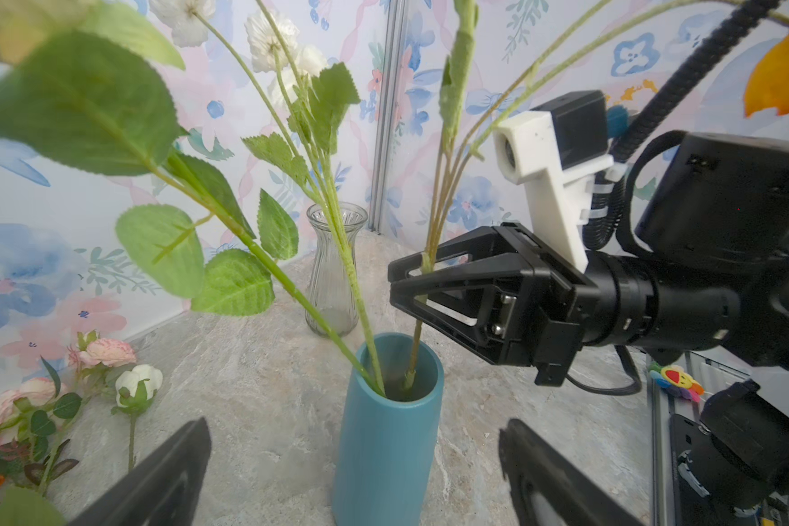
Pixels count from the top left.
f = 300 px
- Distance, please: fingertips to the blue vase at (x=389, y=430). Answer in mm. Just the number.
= 144
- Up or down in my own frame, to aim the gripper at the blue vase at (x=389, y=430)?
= down
